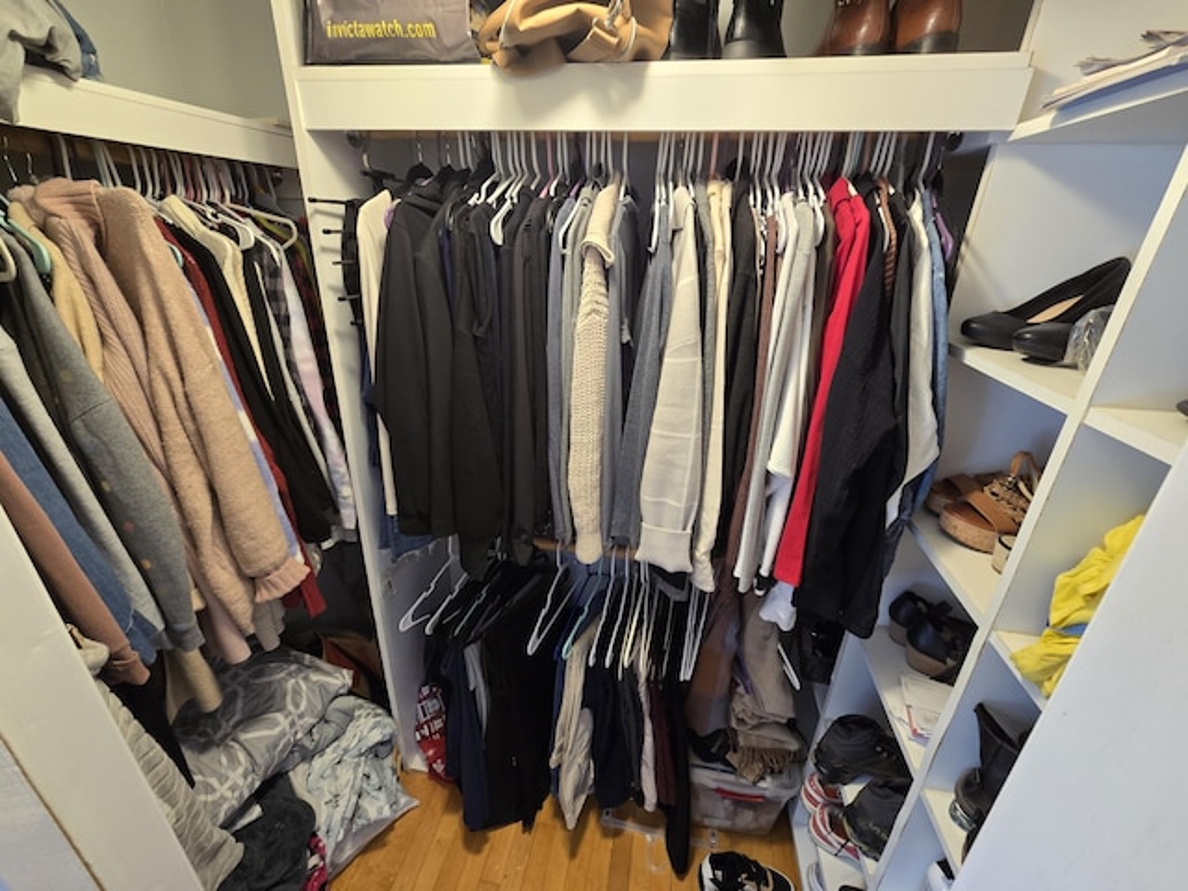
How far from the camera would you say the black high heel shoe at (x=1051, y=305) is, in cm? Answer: That's 90.2 cm.
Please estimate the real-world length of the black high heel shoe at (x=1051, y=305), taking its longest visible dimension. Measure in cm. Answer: Estimated 24.7 cm.
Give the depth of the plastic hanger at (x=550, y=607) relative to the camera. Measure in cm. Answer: I'd estimate 137.3 cm.
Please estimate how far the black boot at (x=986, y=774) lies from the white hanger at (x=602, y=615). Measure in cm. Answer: That's roughly 70.5 cm.
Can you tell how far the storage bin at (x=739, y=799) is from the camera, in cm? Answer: Estimated at 137.0 cm.
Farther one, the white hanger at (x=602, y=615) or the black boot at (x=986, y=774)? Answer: The white hanger, I'd say.
